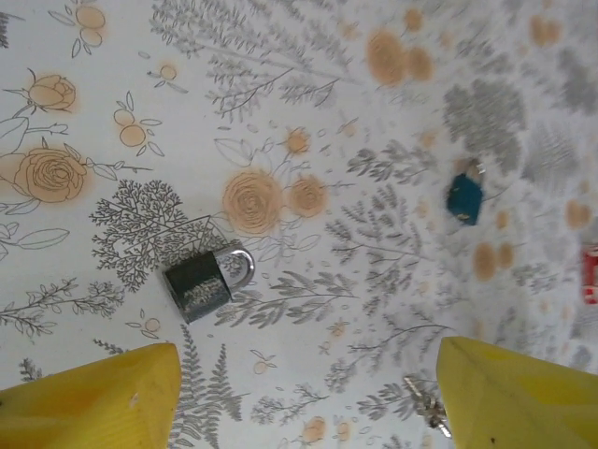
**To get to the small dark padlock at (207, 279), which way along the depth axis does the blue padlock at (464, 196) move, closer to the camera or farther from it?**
Closer.

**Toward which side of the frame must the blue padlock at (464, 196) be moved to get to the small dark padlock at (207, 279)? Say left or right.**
Left.

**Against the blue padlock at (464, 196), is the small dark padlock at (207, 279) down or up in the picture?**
Down.

